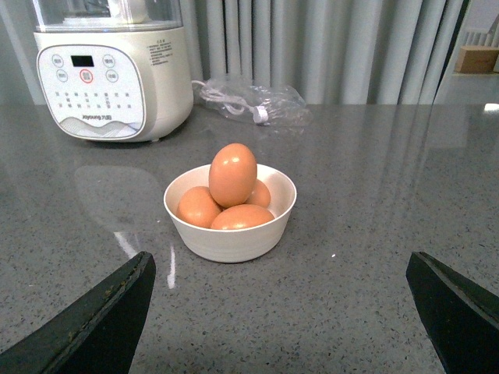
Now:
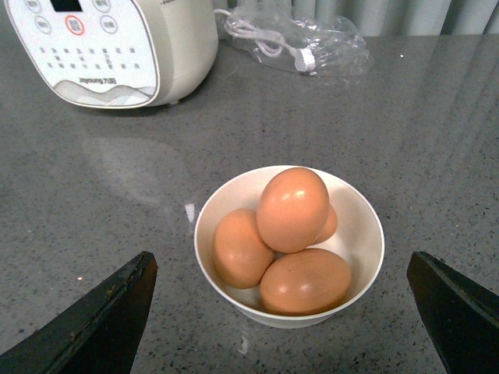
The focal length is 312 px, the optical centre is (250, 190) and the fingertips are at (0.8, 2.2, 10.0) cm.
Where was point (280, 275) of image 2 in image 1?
[223, 215]
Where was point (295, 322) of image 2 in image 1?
[231, 237]
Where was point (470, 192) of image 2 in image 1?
[374, 190]
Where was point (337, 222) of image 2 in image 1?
[270, 198]
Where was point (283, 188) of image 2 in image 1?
[224, 156]
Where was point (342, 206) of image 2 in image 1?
[274, 186]
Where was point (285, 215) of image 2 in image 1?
[225, 172]
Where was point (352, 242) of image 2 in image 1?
[281, 211]
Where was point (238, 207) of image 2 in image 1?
[197, 185]
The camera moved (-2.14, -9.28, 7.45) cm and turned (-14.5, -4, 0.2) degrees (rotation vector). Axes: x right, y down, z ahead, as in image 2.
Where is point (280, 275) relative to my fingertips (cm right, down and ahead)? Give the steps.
Same point in image 1: (223, 215)
Lens distortion: small
With the camera's turn undone = (223, 215) rotated by (14.5, 4, -0.2) degrees = (245, 136)
Shift in y = 136 - 275 = -139 px
Pixels from centre = 136 - 190 = -54 px
Depth = (focal length * move down - pixels from centre * move ahead) / shift = (312 * (-9.28) - (-54) * 7.45) / (-139) = (-2895.36 - (-402.3)) / (-139) = -2493.06 / (-139) = 17.9 cm
Right of the camera = (x - centre x) * depth / focal length = (280 - 250) * 17.9 / 312 = 1.7 cm
Down from the camera = (y - centre y) * depth / focal length = (275 - 190) * 17.9 / 312 = 4.9 cm
From the fingertips = (right, down, depth) - fingertips = (1.7, 4.9, 17.9) - (0.8, 2.2, 10.0) = (0.9, 2.7, 7.9) cm
If I closed now, would that point be between the fingertips? no
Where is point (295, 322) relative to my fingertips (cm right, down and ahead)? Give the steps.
Same point in image 1: (231, 237)
Lens distortion: small
With the camera's turn undone = (231, 237) rotated by (14.5, 4, -0.2) degrees = (253, 158)
Shift in y = 158 - 322 = -164 px
Pixels from centre = 158 - 190 = -32 px
Depth = (focal length * move down - pixels from centre * move ahead) / shift = (312 * (-9.28) - (-32) * 7.45) / (-164) = (-2895.36 - (-238.4)) / (-164) = -2656.96 / (-164) = 16.2 cm
Right of the camera = (x - centre x) * depth / focal length = (295 - 250) * 16.2 / 312 = 2.3 cm
Down from the camera = (y - centre y) * depth / focal length = (322 - 190) * 16.2 / 312 = 6.9 cm
From the fingertips = (right, down, depth) - fingertips = (2.3, 6.9, 16.2) - (0.8, 2.2, 10.0) = (1.5, 4.7, 6.2) cm
If I closed now, would that point be between the fingertips? no
